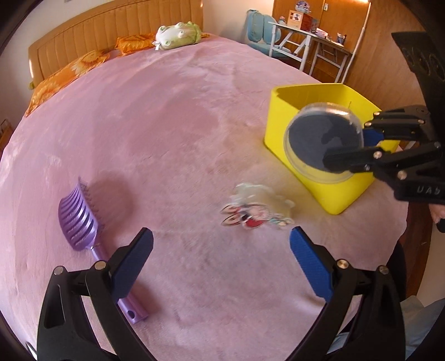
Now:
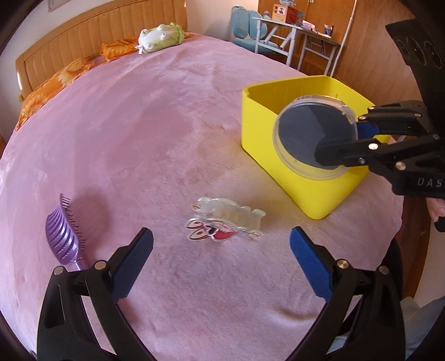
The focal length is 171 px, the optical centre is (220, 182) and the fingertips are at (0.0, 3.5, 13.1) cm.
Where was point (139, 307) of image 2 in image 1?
[163, 296]
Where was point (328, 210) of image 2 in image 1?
[343, 207]
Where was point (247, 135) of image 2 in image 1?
[271, 133]
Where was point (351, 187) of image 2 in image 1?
[363, 187]
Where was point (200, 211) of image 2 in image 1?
[235, 198]
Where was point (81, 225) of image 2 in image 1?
[101, 209]
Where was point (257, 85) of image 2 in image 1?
[284, 87]
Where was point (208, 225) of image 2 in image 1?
[243, 211]
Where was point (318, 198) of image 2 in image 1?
[332, 197]
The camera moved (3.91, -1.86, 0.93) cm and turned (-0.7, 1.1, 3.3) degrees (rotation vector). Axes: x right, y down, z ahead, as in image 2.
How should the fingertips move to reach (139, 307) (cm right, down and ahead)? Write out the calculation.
Same point in image 1: (163, 296)
Lens distortion: too large to triangulate
Estimated depth ≈ 15.3 cm
Right of the camera ≈ -10.3 cm
Down from the camera ≈ 15.7 cm
Offset = (right, down, depth) - fingertips = (-10.3, 15.7, 15.3) - (0.0, 3.5, 13.1) = (-10.3, 12.2, 2.2) cm
If I closed now, would that point be between the fingertips? no
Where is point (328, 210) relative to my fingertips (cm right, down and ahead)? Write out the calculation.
Same point in image 1: (343, 207)
Lens distortion: too large to triangulate
Estimated depth ≈ 20.8 cm
Right of the camera ≈ 15.4 cm
Down from the camera ≈ 4.0 cm
Offset = (right, down, depth) - fingertips = (15.4, 4.0, 20.8) - (0.0, 3.5, 13.1) = (15.4, 0.5, 7.7) cm
If I closed now, would that point be between the fingertips? no
